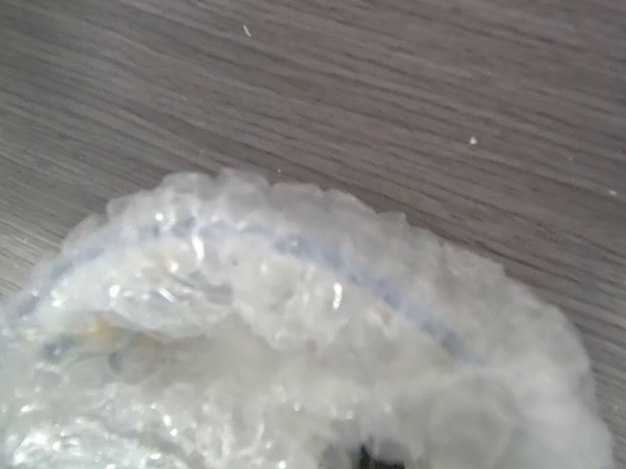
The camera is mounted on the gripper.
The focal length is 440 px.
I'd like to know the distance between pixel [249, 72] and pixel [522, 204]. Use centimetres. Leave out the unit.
7.8

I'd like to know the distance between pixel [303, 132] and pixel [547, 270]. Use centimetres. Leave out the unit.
7.0

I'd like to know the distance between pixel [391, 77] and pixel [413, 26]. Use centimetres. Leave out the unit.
1.2

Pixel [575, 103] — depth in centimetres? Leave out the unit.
9.0

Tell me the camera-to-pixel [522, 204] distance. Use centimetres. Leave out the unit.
10.1

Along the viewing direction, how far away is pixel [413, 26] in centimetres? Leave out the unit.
9.9

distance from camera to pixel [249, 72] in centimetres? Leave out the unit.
11.9

